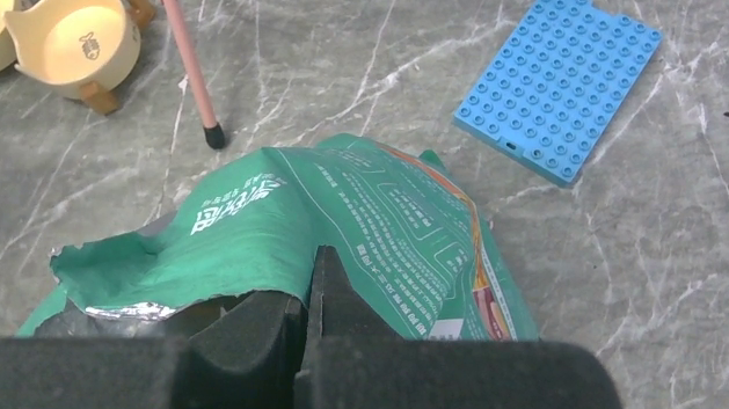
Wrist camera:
For my lab report, what is the width of the blue studded plate at <540, 104> (metres)? Roughly is fine. Use a full sentence. -> From the image, the width of the blue studded plate at <540, 104> is estimated at 0.12 meters.
Estimate how far from the lens the blue studded plate at <540, 104> is. Use metres. Roughly is fine. Use a full sentence. -> The picture puts the blue studded plate at <540, 104> at a depth of 0.49 meters.
